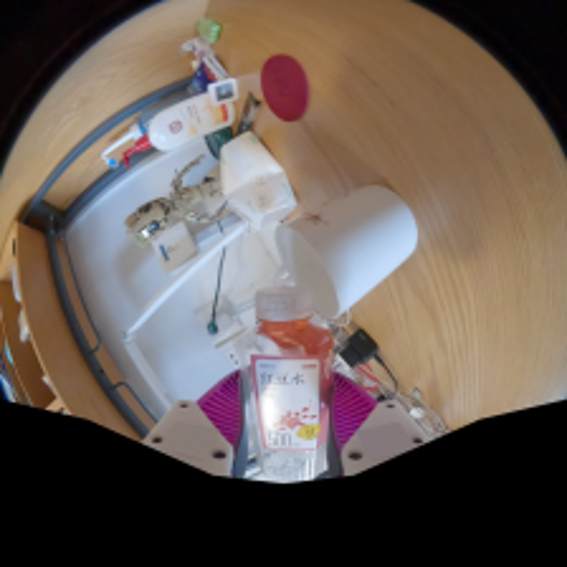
What's the range from the camera to point (310, 423)? In meters, please. A rough figure will do. Return JSON.
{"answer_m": 0.11}
Could you estimate how far point (289, 244) is from the camera? In meters, please. A rough figure will do. Return JSON.
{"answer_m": 0.15}
Which of these two is further from the camera: point (401, 221), point (467, 236)? Return JSON.
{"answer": "point (401, 221)"}
Which is more close to camera, point (317, 127) or point (246, 155)? Return JSON.
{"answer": "point (317, 127)"}
